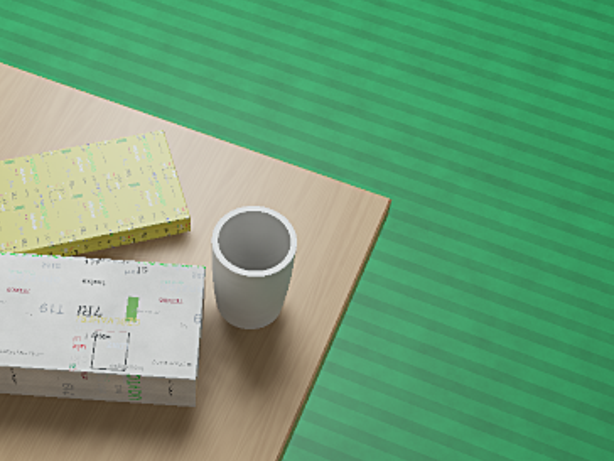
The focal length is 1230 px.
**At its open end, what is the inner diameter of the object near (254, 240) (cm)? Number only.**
5.7

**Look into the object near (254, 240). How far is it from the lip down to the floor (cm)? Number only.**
8.3

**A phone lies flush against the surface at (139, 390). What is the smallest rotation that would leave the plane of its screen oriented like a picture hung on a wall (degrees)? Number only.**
0

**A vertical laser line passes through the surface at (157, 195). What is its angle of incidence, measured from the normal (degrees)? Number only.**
0

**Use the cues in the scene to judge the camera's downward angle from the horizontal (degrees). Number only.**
55

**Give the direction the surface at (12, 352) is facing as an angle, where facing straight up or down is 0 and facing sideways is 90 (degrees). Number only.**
0

